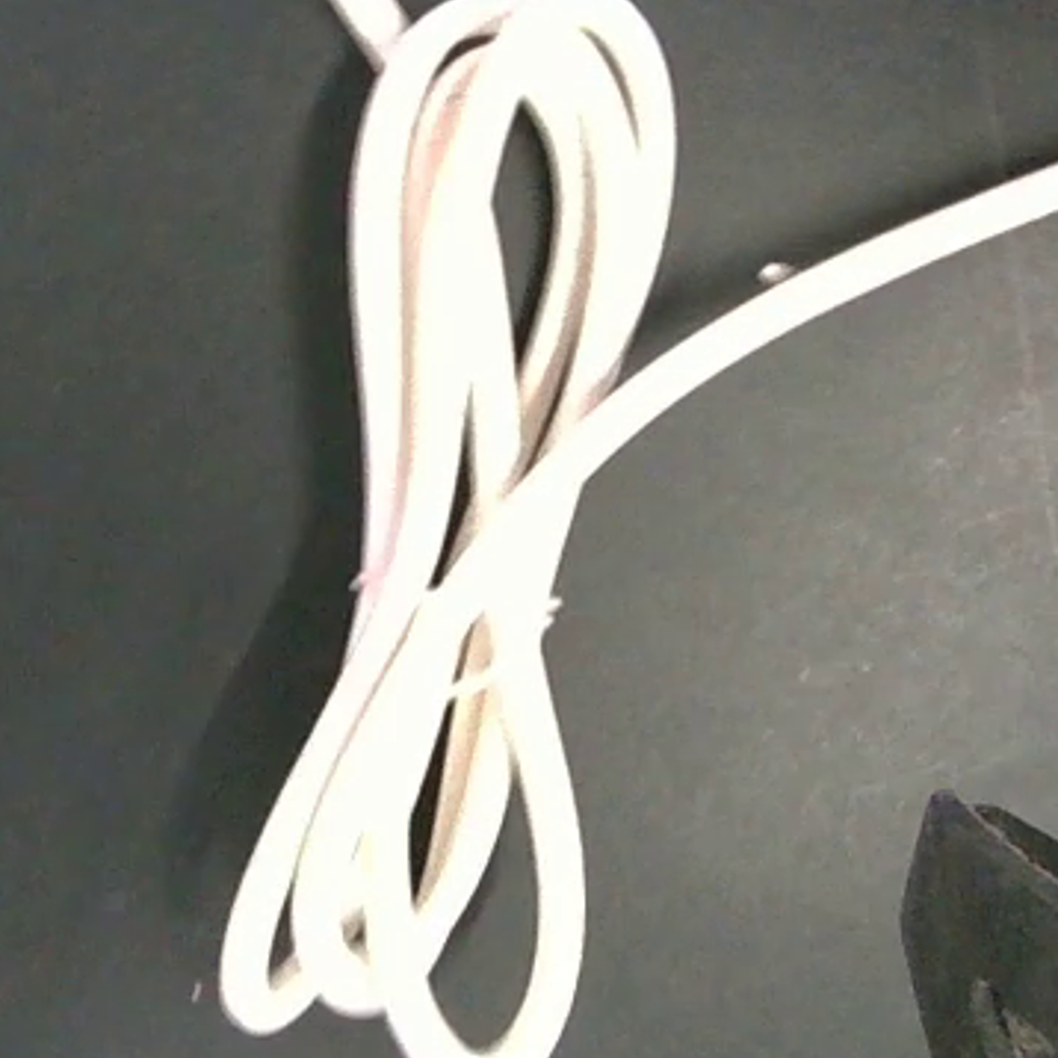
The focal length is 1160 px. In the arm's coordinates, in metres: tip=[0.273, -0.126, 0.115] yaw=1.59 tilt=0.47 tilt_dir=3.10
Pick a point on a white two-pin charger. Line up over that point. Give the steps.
White two-pin charger: pixel (462, 400)
Going straight down, the gripper lands at: (406, 698)
Gap right in the image ≈ 0.009 m
Gap up in the image ≈ 0.045 m
Image right, in the arm's axes = (cos(yaw), sin(yaw)) = (cos(1.59), sin(1.59)) = (-0.019, 1.000)
Image up, in the arm's axes = (-sin(yaw), cos(yaw)) = (-1.000, -0.019)
Move = gap right × image right + gap up × image up = 0.009 × (-0.019, 1.000) + 0.045 × (-1.000, -0.019) = (-0.045, 0.008) m
New position = tip + move = (0.273, -0.126) + (-0.045, 0.008) = (0.228, -0.118) m
Length of the move = √((-0.045)² + 0.008²) = 0.046 m
Lined up before the move (within 0.02 m)? 0.046 ≥ 0.02, so no
